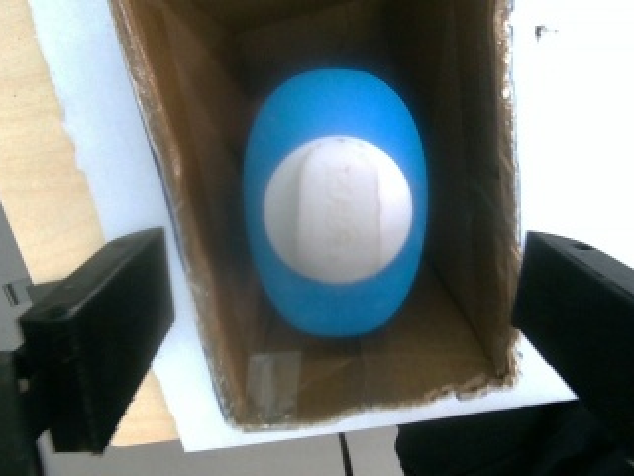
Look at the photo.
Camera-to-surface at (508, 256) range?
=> 130 millimetres.
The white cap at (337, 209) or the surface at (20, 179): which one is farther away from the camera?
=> The surface at (20, 179).
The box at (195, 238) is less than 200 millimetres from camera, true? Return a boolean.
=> True
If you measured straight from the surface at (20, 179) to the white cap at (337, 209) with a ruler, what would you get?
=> 316 millimetres.
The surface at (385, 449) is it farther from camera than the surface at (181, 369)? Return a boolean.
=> True
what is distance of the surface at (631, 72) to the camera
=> 263 millimetres.
